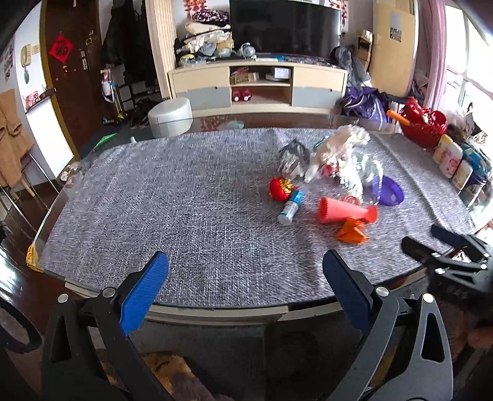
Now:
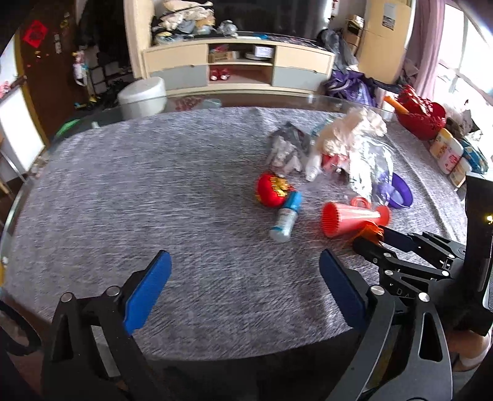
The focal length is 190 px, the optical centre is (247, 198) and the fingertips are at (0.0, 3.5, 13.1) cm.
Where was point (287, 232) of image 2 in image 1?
[290, 217]
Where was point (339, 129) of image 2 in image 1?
[332, 143]
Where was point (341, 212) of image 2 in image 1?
[330, 206]
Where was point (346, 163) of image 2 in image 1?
[337, 170]
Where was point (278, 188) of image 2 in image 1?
[284, 187]
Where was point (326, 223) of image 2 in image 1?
[320, 213]
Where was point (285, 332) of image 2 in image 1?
[286, 288]
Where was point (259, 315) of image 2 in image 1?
[267, 274]
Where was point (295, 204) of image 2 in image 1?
[296, 199]
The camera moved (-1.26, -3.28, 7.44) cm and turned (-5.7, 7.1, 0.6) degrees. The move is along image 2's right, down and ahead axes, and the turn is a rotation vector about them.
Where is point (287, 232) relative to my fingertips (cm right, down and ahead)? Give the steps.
Same point in image 1: (290, 217)
Lens distortion: small
Without the rotation = (290, 217) rotated by (5.7, -7.1, -0.6) degrees = (266, 198)
Shift in y = 198 - 232 = -34 px
Pixels from centre = 198 - 198 = 0 px
Depth = (focal length * move down - pixels from centre * move ahead) / shift = (190 * (-3.28) - 0 * 7.44) / (-34) = (-623.2 - 0) / (-34) = -623.2 / (-34) = 18.3 cm
Right of the camera = (x - centre x) * depth / focal length = (287 - 247) * 18.3 / 190 = 3.9 cm
Down from the camera = (y - centre y) * depth / focal length = (232 - 198) * 18.3 / 190 = 3.3 cm
From the fingertips = (right, down, depth) - fingertips = (3.9, 3.3, 18.3) - (0.0, 3.5, 13.1) = (3.9, -0.2, 5.2) cm
If I closed now, would that point be between the fingertips? no
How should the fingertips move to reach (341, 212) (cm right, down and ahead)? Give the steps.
Same point in image 1: (330, 206)
Lens distortion: small
Without the rotation = (330, 206) rotated by (5.7, -7.1, -0.6) degrees = (303, 186)
Shift in x = 303 - 341 = -38 px
Pixels from centre = 303 - 247 = 56 px
Depth = (focal length * move right - pixels from centre * move ahead) / shift = (190 * (-1.26) - 56 * 7.44) / (-38) = (-239.4 - 416.64) / (-38) = -656.04 / (-38) = 17.3 cm
Right of the camera ~ 9.4 cm
Down from the camera ~ 1.4 cm
From the fingertips = (right, down, depth) - fingertips = (9.4, 1.4, 17.3) - (0.0, 3.5, 13.1) = (9.4, -2.1, 4.2) cm
If I closed now, would that point be between the fingertips? no
